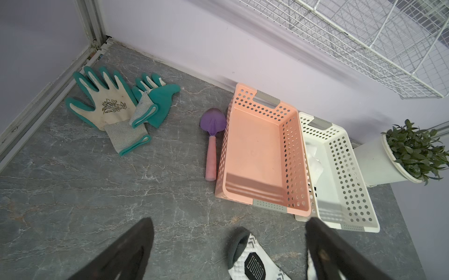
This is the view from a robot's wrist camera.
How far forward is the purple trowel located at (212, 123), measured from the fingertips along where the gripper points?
I'd say 13.0 inches.

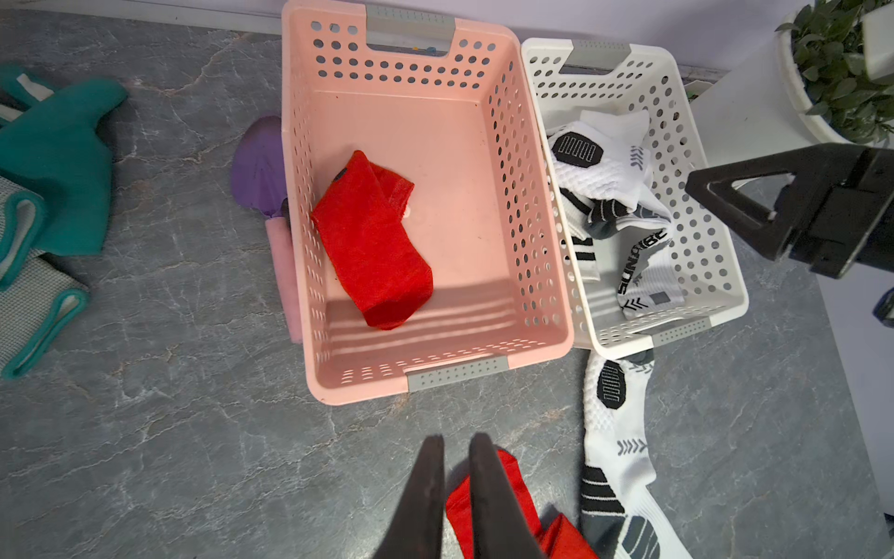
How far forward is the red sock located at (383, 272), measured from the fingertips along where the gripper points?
I'd say 7.7 inches.

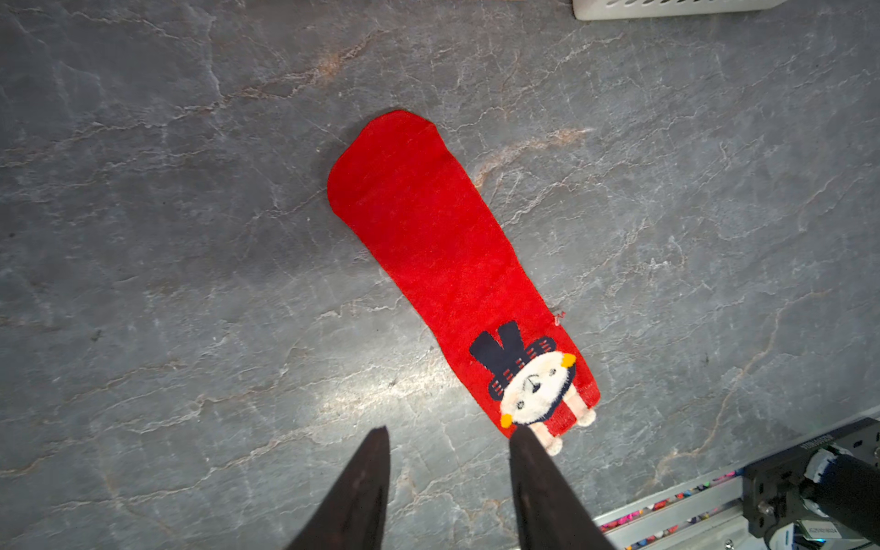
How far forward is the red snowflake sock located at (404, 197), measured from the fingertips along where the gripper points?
I'd say 5.3 inches.

